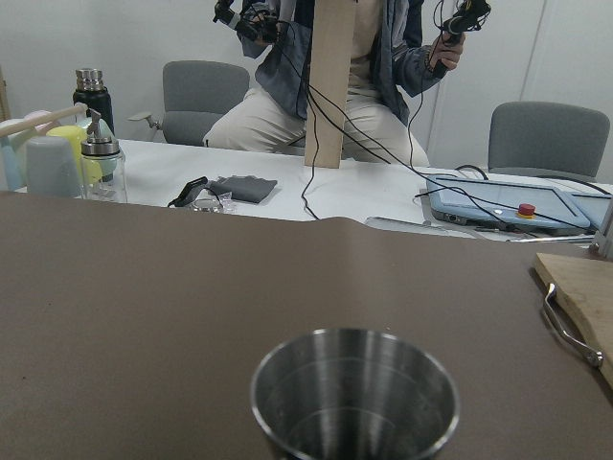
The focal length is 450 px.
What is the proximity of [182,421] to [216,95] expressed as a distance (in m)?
2.124

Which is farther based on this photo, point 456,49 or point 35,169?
point 456,49

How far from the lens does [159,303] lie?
0.400 meters

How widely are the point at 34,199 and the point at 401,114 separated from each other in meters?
1.198

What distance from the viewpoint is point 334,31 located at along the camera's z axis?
1033mm

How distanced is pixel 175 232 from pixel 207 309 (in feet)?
0.546

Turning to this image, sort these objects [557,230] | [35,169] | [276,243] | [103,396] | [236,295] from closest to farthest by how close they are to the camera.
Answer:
1. [103,396]
2. [236,295]
3. [276,243]
4. [35,169]
5. [557,230]

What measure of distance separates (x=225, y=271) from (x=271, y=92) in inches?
44.58

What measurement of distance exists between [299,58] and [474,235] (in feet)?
2.954

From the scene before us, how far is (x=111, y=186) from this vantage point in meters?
0.653

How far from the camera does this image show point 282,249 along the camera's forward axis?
510 millimetres

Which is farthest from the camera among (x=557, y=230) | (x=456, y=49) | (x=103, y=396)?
(x=456, y=49)

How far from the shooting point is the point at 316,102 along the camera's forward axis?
1.092 meters

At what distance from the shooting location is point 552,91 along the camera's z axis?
2.163m

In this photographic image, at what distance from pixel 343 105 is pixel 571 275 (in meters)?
0.754

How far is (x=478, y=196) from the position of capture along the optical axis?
36.97 inches

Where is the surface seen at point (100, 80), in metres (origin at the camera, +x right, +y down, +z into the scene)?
(-0.418, -0.308, 0.898)

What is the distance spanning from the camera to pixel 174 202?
0.827 m

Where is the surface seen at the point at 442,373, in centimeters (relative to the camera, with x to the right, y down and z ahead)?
(6.2, 6.5, 20.5)

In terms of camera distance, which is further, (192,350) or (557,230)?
(557,230)

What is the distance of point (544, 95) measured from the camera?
7.130ft

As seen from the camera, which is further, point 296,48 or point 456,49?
point 296,48

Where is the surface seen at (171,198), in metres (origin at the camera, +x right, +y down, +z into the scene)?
(-0.272, -0.068, 0.897)
